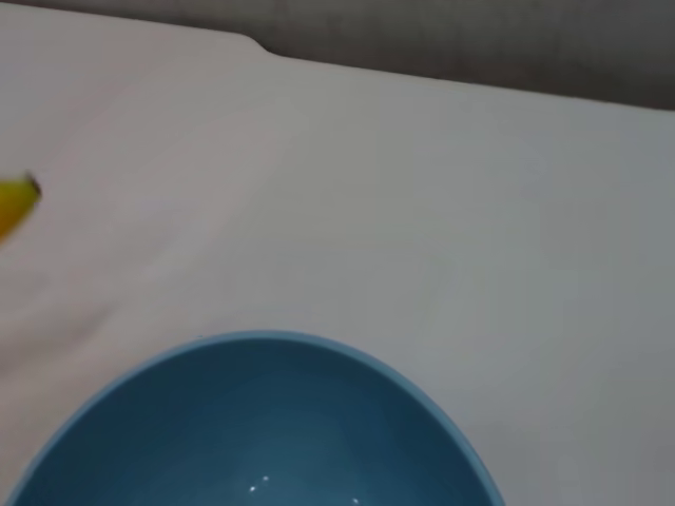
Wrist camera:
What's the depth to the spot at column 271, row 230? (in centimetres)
approx. 40.9 centimetres
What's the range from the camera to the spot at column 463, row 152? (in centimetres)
approx. 43.9 centimetres
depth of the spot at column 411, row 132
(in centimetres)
approx. 46.3 centimetres
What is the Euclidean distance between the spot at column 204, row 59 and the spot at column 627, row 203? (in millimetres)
approx. 380 millimetres
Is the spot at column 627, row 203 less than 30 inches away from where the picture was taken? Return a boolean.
true
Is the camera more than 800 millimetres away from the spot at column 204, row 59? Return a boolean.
false
